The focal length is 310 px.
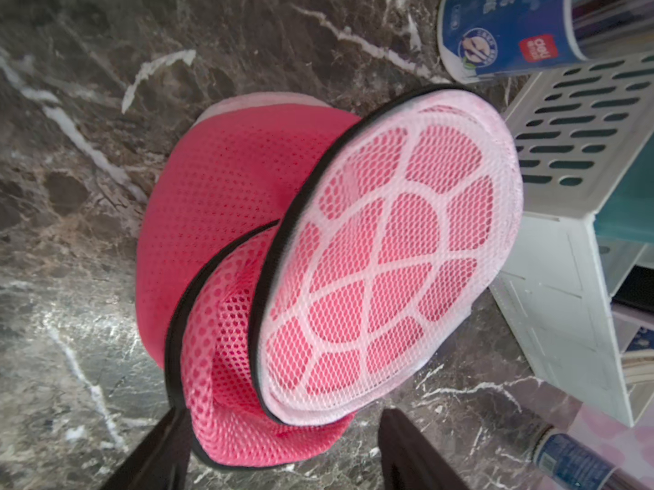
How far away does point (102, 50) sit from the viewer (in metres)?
0.117

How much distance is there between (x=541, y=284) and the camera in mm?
265

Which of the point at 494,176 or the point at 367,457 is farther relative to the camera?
the point at 367,457

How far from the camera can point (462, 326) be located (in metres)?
0.317

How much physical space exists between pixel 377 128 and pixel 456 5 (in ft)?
0.475

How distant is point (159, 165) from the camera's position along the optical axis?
0.452 ft

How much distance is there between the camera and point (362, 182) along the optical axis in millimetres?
112

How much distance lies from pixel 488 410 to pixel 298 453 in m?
0.347

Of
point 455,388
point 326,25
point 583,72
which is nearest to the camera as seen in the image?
point 326,25

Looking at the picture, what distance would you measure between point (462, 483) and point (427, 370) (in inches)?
9.84

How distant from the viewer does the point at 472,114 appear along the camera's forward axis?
0.118 m

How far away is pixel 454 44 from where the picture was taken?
0.205m

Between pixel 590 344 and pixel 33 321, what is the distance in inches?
15.49

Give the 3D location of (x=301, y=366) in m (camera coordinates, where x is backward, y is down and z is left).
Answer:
(-0.118, 0.044, 0.011)

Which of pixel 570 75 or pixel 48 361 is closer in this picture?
pixel 48 361

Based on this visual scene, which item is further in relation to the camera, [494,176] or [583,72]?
[583,72]

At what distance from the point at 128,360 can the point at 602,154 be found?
11.22 inches

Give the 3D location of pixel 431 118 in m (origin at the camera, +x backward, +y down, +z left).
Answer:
(-0.110, -0.040, -0.034)

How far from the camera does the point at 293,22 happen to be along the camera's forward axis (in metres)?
0.159

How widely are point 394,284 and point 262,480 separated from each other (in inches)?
7.46

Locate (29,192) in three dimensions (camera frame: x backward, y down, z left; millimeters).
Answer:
(-113, -21, 125)

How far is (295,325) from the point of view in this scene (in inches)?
4.42

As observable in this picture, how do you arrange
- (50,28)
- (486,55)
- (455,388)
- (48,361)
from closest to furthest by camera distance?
(50,28), (48,361), (486,55), (455,388)
